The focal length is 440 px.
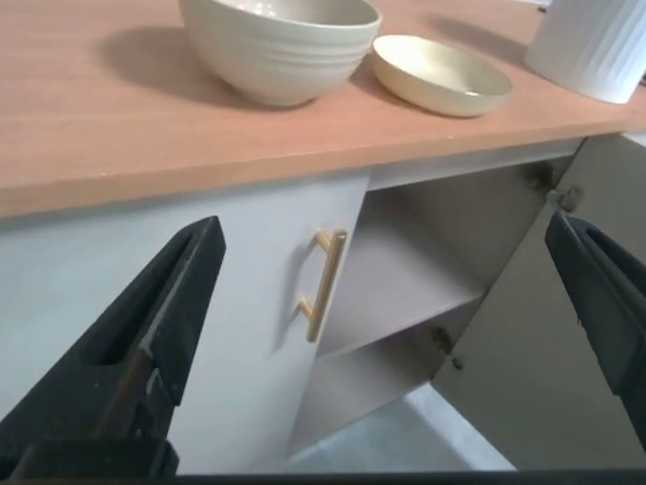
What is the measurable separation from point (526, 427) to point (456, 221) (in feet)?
1.289

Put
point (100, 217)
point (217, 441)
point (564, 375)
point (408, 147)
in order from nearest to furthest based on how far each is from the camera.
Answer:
point (100, 217), point (408, 147), point (217, 441), point (564, 375)

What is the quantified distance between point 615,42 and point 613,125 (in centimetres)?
10.1

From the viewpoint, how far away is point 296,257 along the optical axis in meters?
0.369

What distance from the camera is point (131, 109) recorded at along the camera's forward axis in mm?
259

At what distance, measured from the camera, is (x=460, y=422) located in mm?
996

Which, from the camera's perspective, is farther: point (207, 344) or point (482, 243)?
point (482, 243)

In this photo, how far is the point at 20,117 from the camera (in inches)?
9.05

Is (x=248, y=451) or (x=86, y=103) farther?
(x=248, y=451)

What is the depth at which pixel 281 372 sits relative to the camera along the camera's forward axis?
0.501m

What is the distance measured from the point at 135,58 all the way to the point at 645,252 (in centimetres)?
60.7

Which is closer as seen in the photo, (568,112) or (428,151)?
(428,151)

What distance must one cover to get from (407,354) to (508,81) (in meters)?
0.686

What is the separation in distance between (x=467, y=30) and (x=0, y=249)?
70.9 centimetres

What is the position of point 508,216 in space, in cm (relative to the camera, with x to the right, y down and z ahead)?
(30.0, -4.3, 69.1)

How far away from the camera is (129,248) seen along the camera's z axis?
262 millimetres

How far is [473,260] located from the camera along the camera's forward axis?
2.550ft

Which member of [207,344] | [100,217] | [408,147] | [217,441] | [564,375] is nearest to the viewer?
[100,217]

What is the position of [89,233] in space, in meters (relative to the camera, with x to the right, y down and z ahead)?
(-0.122, -0.005, 0.240)

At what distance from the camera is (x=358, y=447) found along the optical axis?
35.78 inches

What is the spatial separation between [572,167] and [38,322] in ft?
2.023

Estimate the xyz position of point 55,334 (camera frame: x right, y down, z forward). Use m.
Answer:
(-0.162, 0.056, 0.278)

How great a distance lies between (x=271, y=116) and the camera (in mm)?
294
